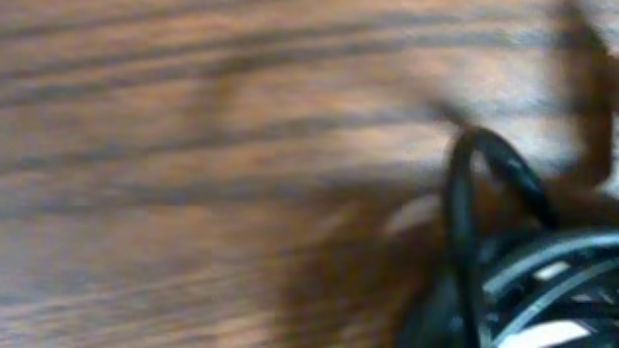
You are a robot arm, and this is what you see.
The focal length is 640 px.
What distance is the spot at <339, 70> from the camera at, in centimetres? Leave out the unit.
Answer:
9.8
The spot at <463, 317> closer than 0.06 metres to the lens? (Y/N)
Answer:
N.
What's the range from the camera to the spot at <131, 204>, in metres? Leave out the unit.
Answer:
0.099
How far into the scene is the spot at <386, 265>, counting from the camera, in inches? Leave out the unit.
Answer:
4.2
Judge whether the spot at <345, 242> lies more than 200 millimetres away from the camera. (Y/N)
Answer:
N.
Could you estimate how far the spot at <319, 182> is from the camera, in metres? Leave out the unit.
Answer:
0.102
